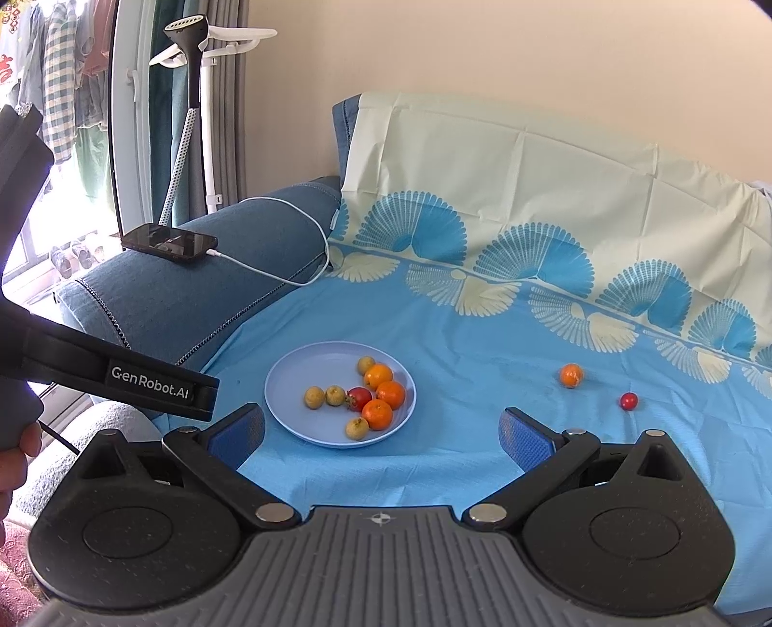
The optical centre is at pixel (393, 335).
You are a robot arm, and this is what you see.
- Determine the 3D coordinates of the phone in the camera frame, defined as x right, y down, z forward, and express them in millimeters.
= (-303, -115, 457)
